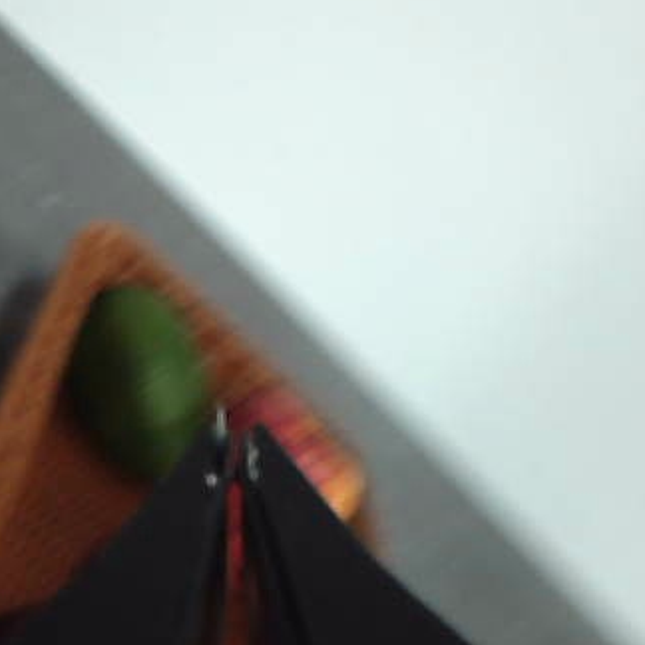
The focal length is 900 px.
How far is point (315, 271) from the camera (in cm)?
78.5
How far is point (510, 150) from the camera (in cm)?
73.0
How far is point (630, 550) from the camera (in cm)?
85.7
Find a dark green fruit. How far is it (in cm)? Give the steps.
Position in the image: (134, 373)
Edge pixels: (82, 418), (192, 343)
Size in pixels = sqrt((192 - 82)^2 + (418 - 343)^2) = 133 px
Real size ≈ 5.8 cm
Distance from the camera = focal length * real size / size in pixels = 900 * 5.8 / 133 = 39.2 cm
